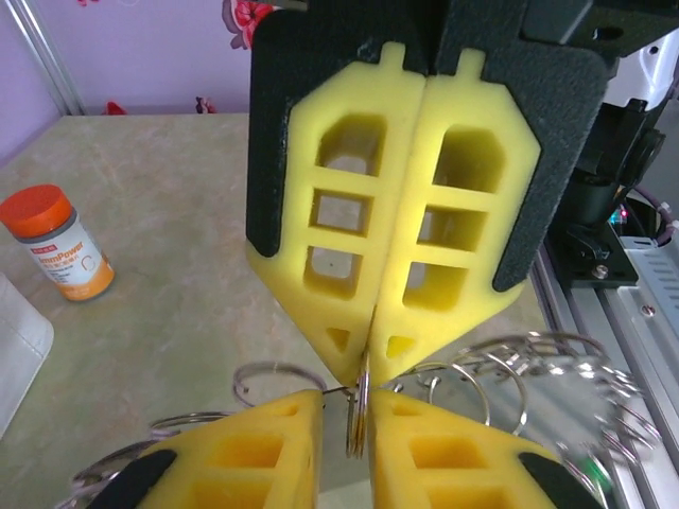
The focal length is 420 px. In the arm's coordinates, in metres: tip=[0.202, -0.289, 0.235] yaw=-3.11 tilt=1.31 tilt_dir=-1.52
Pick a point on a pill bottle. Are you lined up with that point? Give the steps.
Pill bottle: pixel (58, 244)
Spot straight below the gripper: (344, 384)
Gap right in the picture ~ -0.264 m
Gap up in the picture ~ 0.212 m
Picture right, in the arm's axes = (cos(yaw), sin(yaw)) = (cos(-3.11), sin(-3.11)) = (-1.000, -0.032)
Picture up, in the arm's axes = (-sin(yaw), cos(yaw)) = (0.032, -1.000)
Move = gap right * picture right + gap up * picture up = -0.264 * (-1.000, -0.032) + 0.212 * (0.032, -1.000) = (0.271, -0.204) m
New position = tip + move = (0.202, -0.289) + (0.271, -0.204) = (0.473, -0.493) m
Length of the move = sqrt(0.271**2 + (-0.204)**2) = 0.339 m
Lined up (within 0.02 m)? 0.339 >= 0.02, so no
